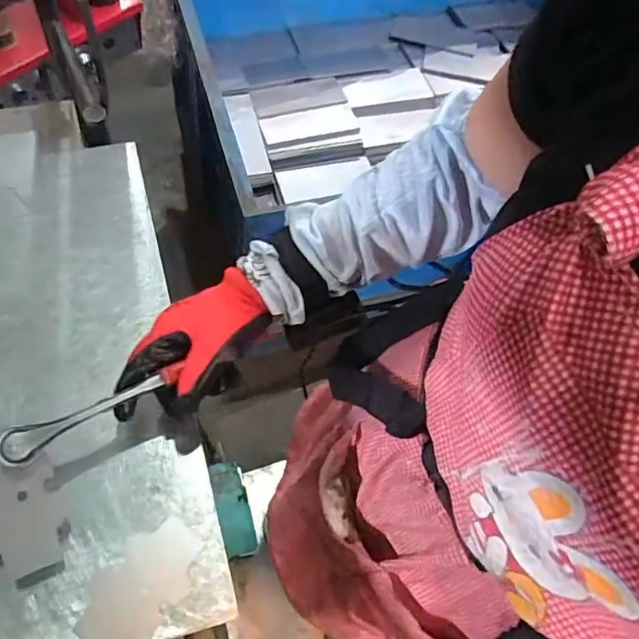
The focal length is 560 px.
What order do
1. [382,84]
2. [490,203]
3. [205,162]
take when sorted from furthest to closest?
1. [382,84]
2. [205,162]
3. [490,203]

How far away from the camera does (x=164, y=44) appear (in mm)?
1336

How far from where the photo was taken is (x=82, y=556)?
0.43 m

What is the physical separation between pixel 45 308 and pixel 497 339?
17.04 inches

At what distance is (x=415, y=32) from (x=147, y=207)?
5.161ft

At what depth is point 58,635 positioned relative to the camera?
1.322ft

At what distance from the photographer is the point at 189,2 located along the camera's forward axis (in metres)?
1.40

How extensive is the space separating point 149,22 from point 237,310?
1.36 m

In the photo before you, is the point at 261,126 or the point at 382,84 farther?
the point at 382,84

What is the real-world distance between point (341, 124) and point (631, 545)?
1.56m

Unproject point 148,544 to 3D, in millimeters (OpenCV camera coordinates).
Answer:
(-140, 179, 442)

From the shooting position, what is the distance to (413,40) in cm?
180.1

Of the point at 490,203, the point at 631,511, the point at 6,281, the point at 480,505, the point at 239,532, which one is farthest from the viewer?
the point at 239,532

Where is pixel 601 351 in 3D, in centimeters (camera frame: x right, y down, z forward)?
(9.6, 1.0, 20.7)

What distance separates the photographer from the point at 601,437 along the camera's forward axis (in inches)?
8.17

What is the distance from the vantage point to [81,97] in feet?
2.26

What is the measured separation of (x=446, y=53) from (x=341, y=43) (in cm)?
32.9

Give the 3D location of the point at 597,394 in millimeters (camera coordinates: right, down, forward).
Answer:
(95, 25, 208)

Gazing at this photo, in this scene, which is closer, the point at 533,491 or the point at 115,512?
the point at 533,491

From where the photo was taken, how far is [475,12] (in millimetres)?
1911

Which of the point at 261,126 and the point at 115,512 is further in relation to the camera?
the point at 261,126

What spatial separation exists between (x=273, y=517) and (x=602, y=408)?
1.874 feet

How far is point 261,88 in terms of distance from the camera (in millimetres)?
1560
